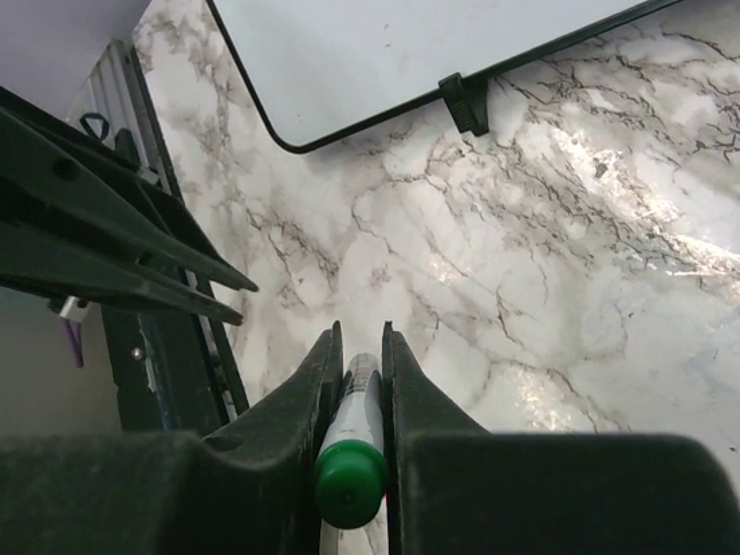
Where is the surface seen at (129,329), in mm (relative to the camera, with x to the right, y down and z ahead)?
(-232, 50, 512)

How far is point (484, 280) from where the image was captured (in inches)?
11.07

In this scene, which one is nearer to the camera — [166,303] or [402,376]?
[402,376]

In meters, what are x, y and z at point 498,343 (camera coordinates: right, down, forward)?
(0.066, 0.034, 0.269)

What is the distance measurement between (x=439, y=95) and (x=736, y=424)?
214 millimetres

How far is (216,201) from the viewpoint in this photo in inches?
18.51

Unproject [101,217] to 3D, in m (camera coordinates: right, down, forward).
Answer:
(-0.100, -0.022, 0.198)

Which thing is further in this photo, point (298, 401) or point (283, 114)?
point (283, 114)

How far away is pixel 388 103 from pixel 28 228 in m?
0.201

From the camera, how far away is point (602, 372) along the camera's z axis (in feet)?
0.764

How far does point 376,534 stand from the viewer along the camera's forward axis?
0.292 meters

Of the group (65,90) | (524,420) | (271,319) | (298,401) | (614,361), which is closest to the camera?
(298,401)

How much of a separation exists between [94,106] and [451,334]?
0.655 m

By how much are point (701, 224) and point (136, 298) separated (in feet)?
0.803

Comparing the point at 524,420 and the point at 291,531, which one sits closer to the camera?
the point at 291,531

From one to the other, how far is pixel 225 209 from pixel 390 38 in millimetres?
226

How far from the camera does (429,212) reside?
315 millimetres

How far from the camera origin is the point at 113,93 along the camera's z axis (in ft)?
2.232

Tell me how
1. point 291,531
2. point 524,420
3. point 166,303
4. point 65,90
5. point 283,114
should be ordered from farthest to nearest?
point 65,90, point 283,114, point 524,420, point 166,303, point 291,531

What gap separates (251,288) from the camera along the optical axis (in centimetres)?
21.9

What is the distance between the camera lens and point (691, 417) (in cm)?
20.8

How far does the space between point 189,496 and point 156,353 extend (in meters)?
0.469

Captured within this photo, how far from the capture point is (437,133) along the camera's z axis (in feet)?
1.062
